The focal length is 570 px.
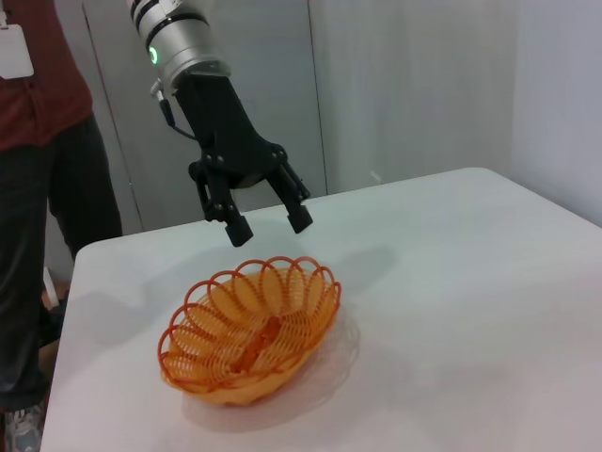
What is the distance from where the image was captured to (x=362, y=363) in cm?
49.6

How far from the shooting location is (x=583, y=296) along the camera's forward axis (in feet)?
1.846

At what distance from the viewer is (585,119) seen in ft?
2.290

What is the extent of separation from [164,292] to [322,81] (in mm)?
1470

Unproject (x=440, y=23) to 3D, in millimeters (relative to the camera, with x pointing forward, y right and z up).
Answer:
(1036, 240, 369)

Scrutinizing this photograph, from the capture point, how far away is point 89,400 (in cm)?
47.9

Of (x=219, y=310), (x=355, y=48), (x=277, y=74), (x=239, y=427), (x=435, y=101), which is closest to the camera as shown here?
(x=239, y=427)

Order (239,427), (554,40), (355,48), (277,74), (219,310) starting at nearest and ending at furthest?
(239,427)
(219,310)
(554,40)
(355,48)
(277,74)

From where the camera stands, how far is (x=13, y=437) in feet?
4.406

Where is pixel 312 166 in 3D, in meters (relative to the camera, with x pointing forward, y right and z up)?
(2.214, 0.021, 0.240)

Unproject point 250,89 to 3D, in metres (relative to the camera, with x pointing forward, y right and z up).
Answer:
(2.029, -0.202, 0.490)

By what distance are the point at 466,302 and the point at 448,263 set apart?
0.079 meters

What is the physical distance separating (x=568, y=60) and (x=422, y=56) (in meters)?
0.456

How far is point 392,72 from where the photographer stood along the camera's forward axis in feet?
4.274

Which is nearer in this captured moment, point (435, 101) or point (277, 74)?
point (435, 101)

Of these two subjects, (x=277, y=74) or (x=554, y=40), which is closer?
(x=554, y=40)

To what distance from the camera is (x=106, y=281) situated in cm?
66.0

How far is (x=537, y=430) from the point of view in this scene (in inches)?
16.36

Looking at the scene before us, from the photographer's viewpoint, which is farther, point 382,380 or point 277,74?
point 277,74

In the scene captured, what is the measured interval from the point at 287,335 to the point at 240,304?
62 mm

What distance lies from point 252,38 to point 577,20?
142.9 cm

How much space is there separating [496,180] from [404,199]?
0.484ft

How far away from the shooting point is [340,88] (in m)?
1.750
